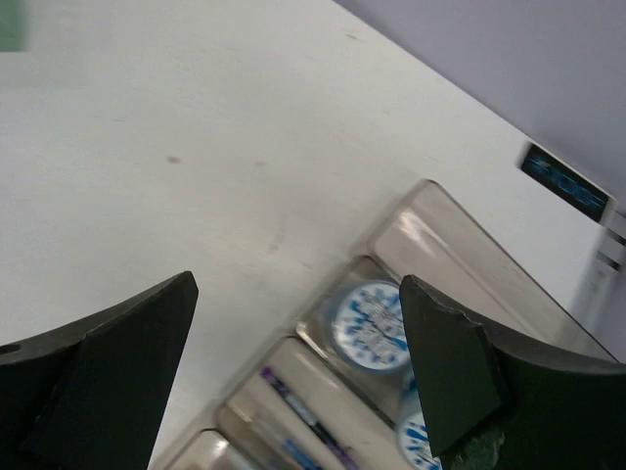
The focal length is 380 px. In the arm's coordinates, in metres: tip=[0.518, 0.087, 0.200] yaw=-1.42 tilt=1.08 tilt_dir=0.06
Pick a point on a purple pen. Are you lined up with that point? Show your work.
Purple pen: at (291, 400)
Spot straight below the gripper: (269, 298)
Offset right in the picture ≈ 0.021 m
Offset up in the picture ≈ -0.084 m
Picture right, in the arm's axes = (cos(yaw), sin(yaw)) = (cos(-1.42), sin(-1.42)) = (0.150, -0.989)
Picture up, in the arm's axes = (-sin(yaw), cos(yaw)) = (0.989, 0.150)
Move = offset right · picture right + offset up · picture up = 0.021 · (0.150, -0.989) + (-0.084) · (0.989, 0.150) = (-0.080, -0.033) m
New position = tip + move = (0.518, 0.087) + (-0.080, -0.033) = (0.438, 0.054) m
Length of the move = √((-0.080)² + (-0.033)²) = 0.087 m
Lined up (within 0.02 m)? 0.087 ≥ 0.02, so no
